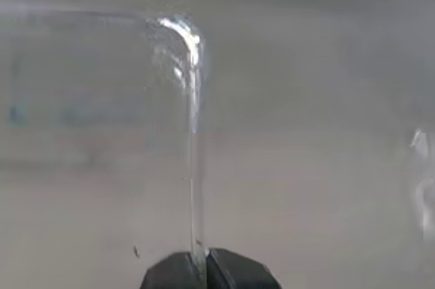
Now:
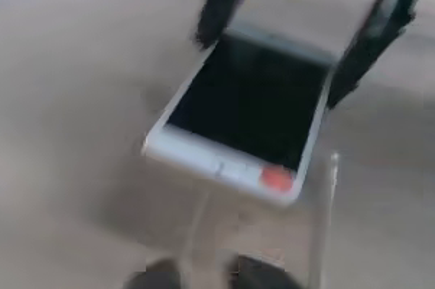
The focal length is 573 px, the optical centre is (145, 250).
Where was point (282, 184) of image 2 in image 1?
moved
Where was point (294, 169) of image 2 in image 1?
moved
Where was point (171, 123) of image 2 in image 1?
moved
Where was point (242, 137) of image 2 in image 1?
moved
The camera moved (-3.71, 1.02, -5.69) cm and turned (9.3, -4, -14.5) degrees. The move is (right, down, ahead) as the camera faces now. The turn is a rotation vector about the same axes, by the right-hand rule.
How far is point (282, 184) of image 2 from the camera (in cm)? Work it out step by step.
In image 1: it moved, so can't triangulate
Depth by eye ≈ 20.4 cm
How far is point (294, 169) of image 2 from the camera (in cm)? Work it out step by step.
In image 1: it moved, so can't triangulate
Depth by eye ≈ 21.1 cm
